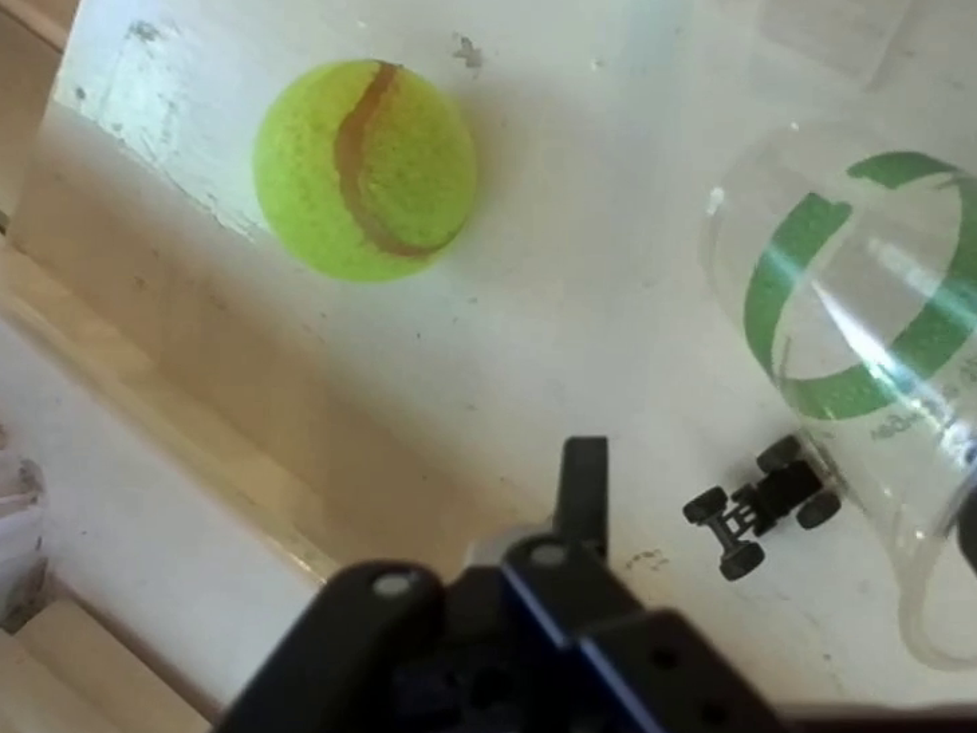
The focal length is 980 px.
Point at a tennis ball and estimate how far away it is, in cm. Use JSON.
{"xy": [363, 170], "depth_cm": 25.8}
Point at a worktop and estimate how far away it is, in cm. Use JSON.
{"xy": [579, 314], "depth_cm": 30.3}
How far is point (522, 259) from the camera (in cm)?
30.8
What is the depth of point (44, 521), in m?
0.30
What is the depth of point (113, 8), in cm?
35.7
